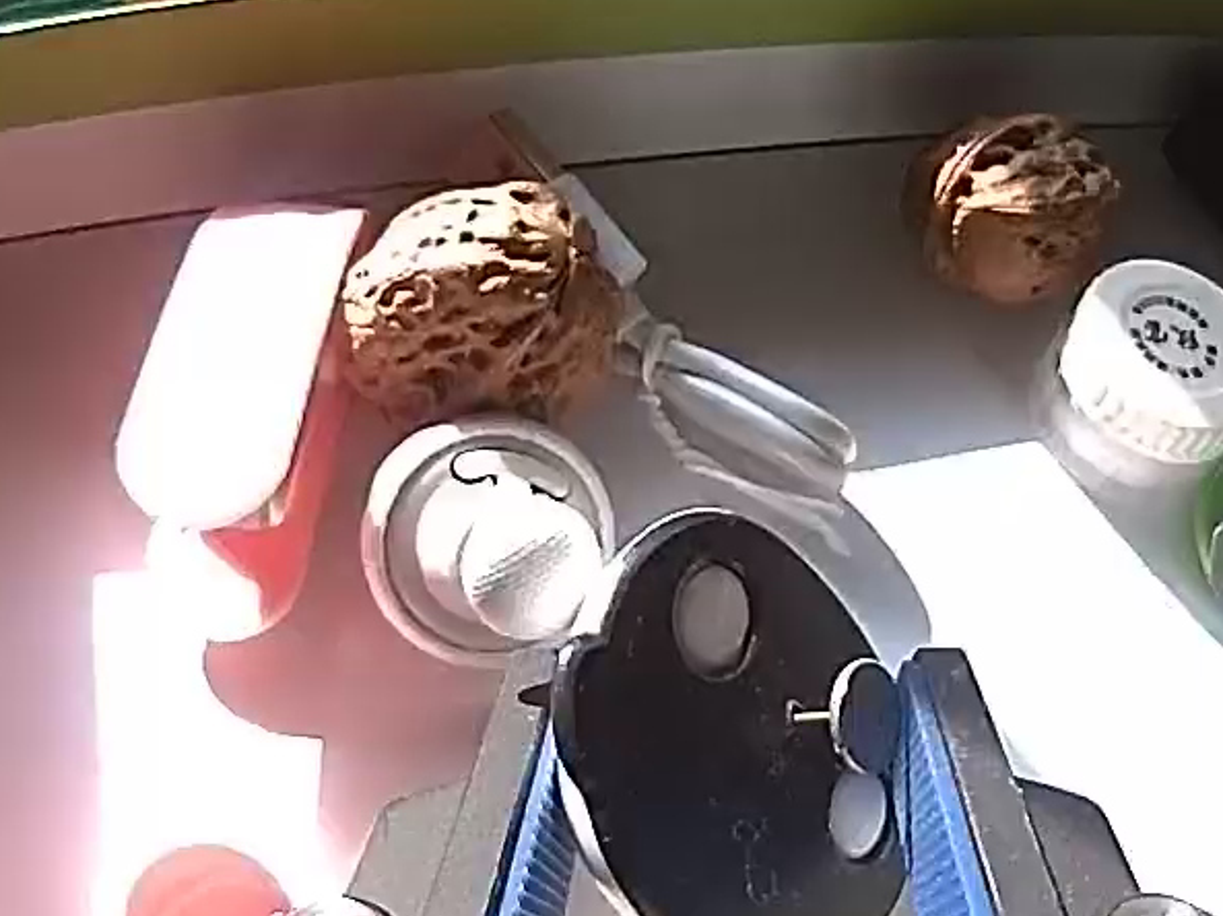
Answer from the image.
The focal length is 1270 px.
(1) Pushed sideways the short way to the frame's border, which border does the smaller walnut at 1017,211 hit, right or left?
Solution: right
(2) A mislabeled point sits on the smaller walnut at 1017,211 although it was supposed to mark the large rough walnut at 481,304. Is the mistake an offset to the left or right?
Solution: right
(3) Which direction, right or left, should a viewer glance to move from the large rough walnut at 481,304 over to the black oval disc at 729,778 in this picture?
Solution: right
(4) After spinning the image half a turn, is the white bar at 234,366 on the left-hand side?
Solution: no
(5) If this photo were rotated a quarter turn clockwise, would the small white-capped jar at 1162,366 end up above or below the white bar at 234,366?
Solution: below
